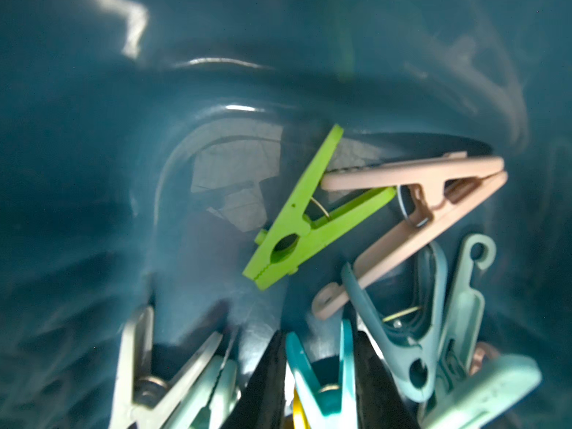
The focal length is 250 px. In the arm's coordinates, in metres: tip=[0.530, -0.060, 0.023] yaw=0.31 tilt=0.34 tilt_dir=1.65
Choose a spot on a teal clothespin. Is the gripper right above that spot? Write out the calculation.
Teal clothespin: pixel (348, 372)
Spot straight below the gripper: (321, 341)
Offset right in the picture ≈ 0.009 m
Offset up in the picture ≈ -0.003 m
Picture right, in the arm's axes = (cos(yaw), sin(yaw)) = (cos(0.31), sin(0.31)) = (0.952, 0.305)
Picture up, in the arm's axes = (-sin(yaw), cos(yaw)) = (-0.305, 0.952)
Move = offset right × picture right + offset up × picture up = 0.009 × (0.952, 0.305) + (-0.003) × (-0.305, 0.952) = (0.009, 0.000) m
Goal = tip + move = (0.530, -0.060) + (0.009, 0.000) = (0.539, -0.060) m
Length of the move = √(0.009² + 0.000²) = 0.009 m
Lined up (within 0.02 m)? 0.009 < 0.02, so yes
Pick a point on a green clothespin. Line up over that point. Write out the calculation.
Green clothespin: pixel (303, 221)
Spot straight below the gripper: (321, 341)
Offset right in the picture ≈ -0.007 m
Offset up in the picture ≈ 0.047 m
Picture right, in the arm's axes = (cos(yaw), sin(yaw)) = (cos(0.31), sin(0.31)) = (0.952, 0.305)
Picture up, in the arm's axes = (-sin(yaw), cos(yaw)) = (-0.305, 0.952)
Move = offset right × picture right + offset up × picture up = -0.007 × (0.952, 0.305) + 0.047 × (-0.305, 0.952) = (-0.021, 0.043) m
Goal = tip + move = (0.530, -0.060) + (-0.021, 0.043) = (0.509, -0.017) m
Length of the move = √((-0.021)² + 0.043²) = 0.048 m
Lined up before moving (within 0.02 m)? 0.048 ≥ 0.02, so no
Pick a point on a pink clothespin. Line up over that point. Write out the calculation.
Pink clothespin: pixel (425, 202)
Spot straight below the gripper: (321, 341)
Offset right in the picture ≈ 0.032 m
Offset up in the picture ≈ 0.053 m
Picture right, in the arm's axes = (cos(yaw), sin(yaw)) = (cos(0.31), sin(0.31)) = (0.952, 0.305)
Picture up, in the arm's axes = (-sin(yaw), cos(yaw)) = (-0.305, 0.952)
Move = offset right × picture right + offset up × picture up = 0.032 × (0.952, 0.305) + 0.053 × (-0.305, 0.952) = (0.014, 0.060) m
Goal = tip + move = (0.530, -0.060) + (0.014, 0.060) = (0.544, 0.000) m
Length of the move = √(0.014² + 0.060²) = 0.062 m
Lined up before moving (within 0.02 m)? 0.062 ≥ 0.02, so no
